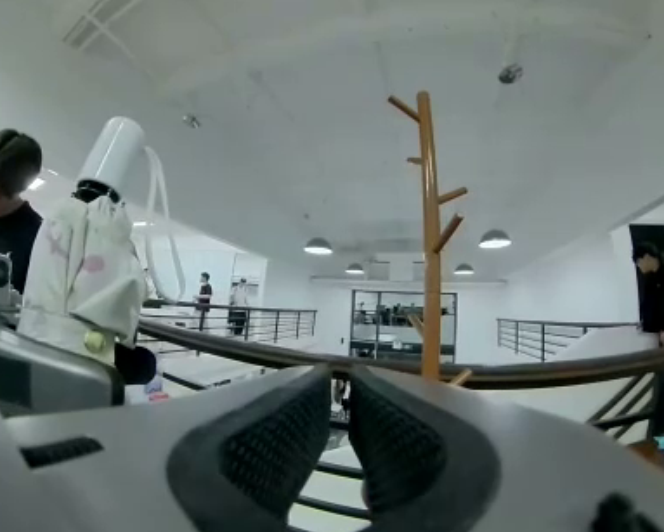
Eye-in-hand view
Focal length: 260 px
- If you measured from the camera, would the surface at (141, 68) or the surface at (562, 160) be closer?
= surface at (141, 68)
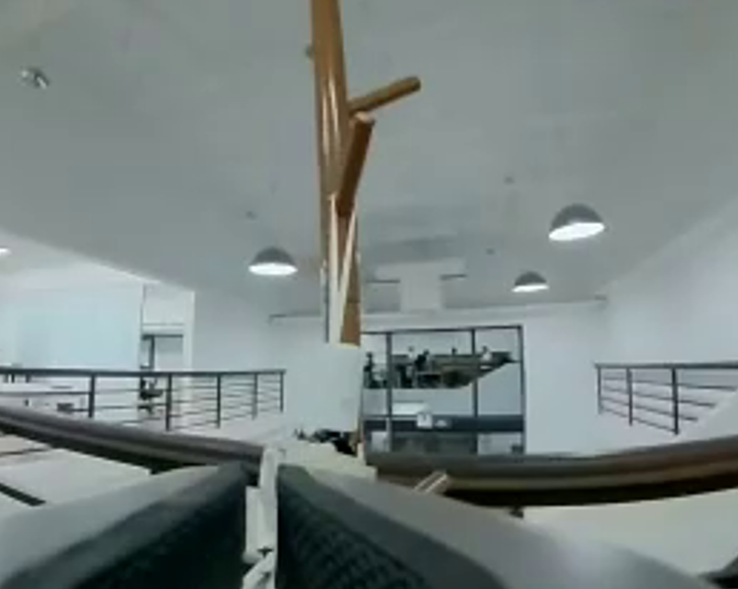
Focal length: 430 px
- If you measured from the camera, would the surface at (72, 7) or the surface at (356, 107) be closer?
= surface at (356, 107)
